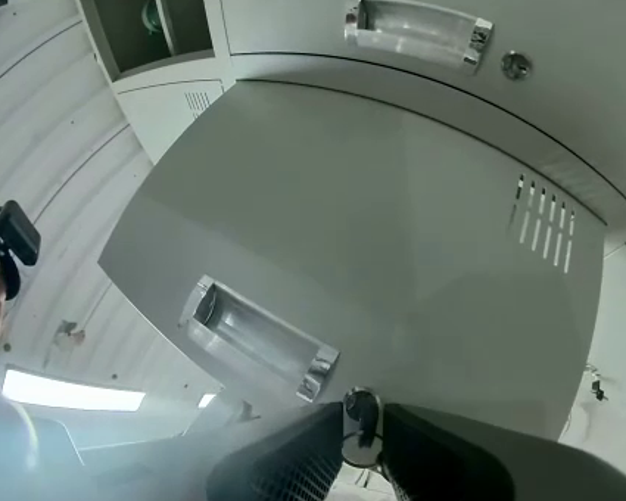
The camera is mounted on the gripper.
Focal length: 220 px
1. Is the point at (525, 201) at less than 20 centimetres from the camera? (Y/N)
Y.
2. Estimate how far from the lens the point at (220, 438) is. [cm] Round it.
Approximately 6 centimetres.
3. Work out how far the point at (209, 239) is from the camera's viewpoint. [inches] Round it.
I'd estimate 6 inches.
